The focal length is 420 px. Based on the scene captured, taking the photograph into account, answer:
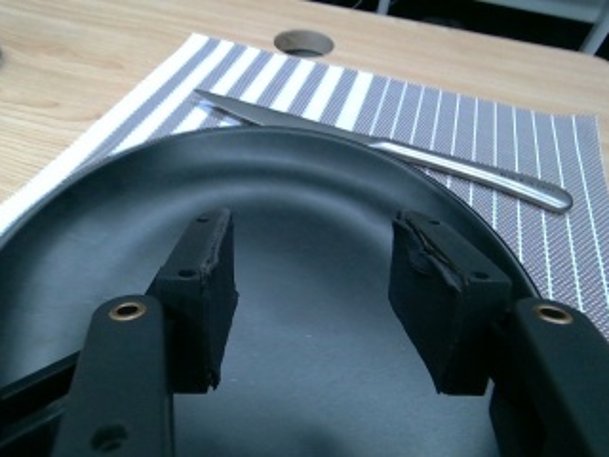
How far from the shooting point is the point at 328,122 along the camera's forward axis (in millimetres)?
271

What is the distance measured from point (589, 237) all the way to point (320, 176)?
145mm

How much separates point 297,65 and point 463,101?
0.124 metres

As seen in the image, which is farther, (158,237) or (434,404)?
(158,237)

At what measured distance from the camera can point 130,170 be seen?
0.631 feet

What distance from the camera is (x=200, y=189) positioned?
20.3cm

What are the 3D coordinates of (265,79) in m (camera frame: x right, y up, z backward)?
(-0.029, 0.109, -0.300)

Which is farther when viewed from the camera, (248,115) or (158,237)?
(248,115)

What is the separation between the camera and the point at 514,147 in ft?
0.889

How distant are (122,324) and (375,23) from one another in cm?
38.4

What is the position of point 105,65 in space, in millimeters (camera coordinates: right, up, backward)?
(-147, 121, -295)

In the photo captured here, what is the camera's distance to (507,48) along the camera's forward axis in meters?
0.366

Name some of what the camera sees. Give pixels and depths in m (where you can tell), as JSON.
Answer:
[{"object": "steel knife", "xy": [410, 158]}, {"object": "smaller black plate", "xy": [65, 248], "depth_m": 0.169}, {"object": "striped placemat", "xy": [484, 115], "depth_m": 0.292}]

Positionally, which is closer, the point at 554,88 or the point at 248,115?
the point at 248,115

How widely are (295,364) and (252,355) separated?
0.017 m

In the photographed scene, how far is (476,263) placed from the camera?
0.076m

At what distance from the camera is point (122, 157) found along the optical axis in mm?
191

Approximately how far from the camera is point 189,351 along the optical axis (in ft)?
0.249
